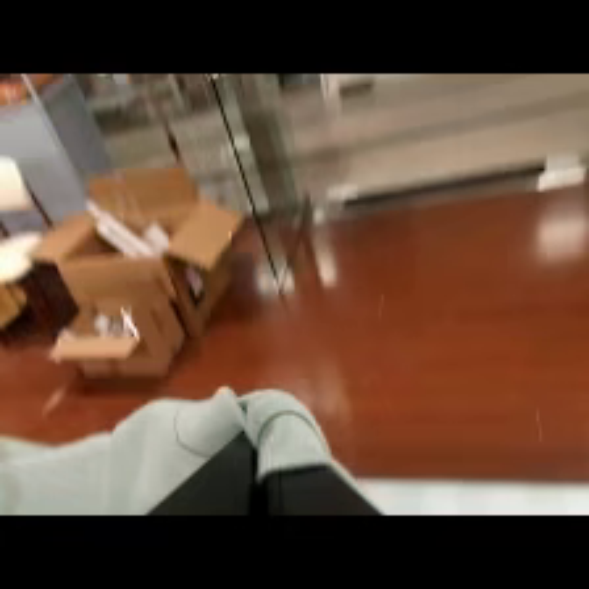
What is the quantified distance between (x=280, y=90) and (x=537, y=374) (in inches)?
68.88

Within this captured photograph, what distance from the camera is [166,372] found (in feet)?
6.90

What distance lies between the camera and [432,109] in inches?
103.75

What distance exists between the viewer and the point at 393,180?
8.737ft

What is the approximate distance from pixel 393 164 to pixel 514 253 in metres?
0.89

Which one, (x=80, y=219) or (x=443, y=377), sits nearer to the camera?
(x=443, y=377)

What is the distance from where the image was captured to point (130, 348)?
2043mm

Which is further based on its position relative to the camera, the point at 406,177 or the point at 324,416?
the point at 406,177

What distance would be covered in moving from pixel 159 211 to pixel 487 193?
130.7cm

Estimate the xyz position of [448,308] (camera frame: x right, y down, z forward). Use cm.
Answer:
(60.7, -5.9, 189.8)

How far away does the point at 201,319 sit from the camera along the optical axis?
7.409 feet

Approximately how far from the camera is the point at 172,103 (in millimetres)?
2559

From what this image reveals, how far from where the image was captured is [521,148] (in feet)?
8.14

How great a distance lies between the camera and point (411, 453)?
1.49 metres

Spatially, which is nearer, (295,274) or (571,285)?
(571,285)

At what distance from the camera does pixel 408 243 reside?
7.494ft

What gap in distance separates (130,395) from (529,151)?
1.86m

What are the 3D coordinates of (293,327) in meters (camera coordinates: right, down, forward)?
(0.132, -0.001, 2.102)

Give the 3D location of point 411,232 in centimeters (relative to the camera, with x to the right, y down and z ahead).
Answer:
(60.4, -36.9, 233.6)

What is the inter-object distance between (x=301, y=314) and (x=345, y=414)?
0.56 m

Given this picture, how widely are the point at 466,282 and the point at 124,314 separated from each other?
117.5 cm
